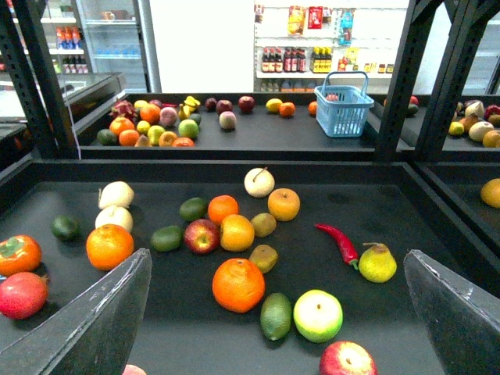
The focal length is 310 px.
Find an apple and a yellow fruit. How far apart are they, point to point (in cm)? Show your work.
Apple: pixel (201, 235), depth ≈ 71.8 cm
Yellow fruit: pixel (236, 231), depth ≈ 71.6 cm
Gap in the image plane ≈ 8.0 cm
Depth gap = 71.8 - 71.6 = 0.2 cm
Straight-line distance = √(gap in the image plane² + depth gap²) = √(8.0² + 0.2²) = 8.0 cm
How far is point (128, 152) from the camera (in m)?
1.08
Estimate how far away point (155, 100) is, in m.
1.71
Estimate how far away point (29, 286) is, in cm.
56.7
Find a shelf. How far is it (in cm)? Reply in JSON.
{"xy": [437, 196], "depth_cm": 83.2}
